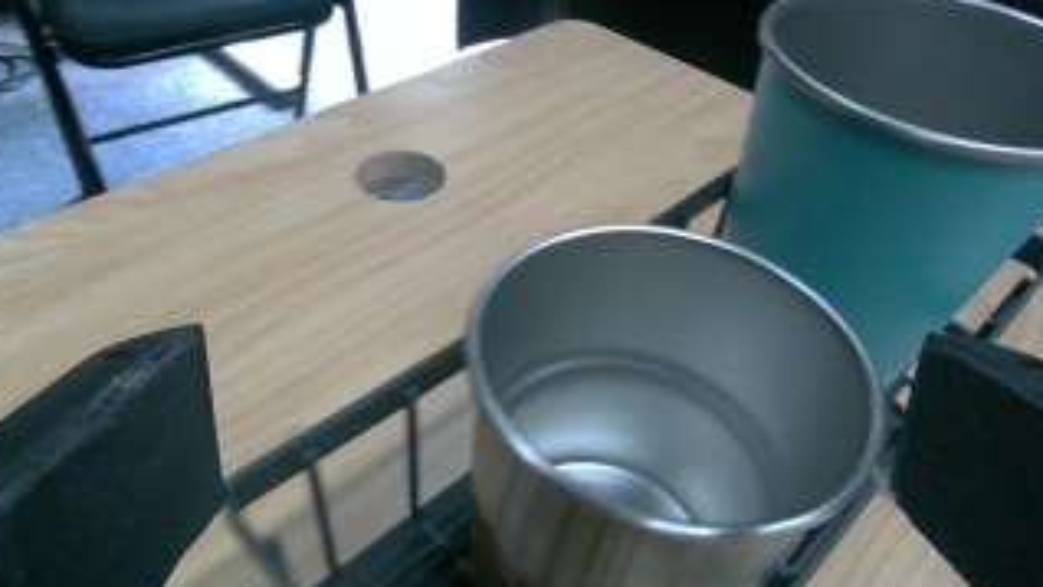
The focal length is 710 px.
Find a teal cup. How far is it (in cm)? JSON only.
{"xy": [946, 113], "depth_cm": 20.3}
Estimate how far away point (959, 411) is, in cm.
8.2
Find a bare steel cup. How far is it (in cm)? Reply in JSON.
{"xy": [680, 431], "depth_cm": 18.3}
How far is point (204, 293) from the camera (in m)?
0.323
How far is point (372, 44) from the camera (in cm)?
174.7
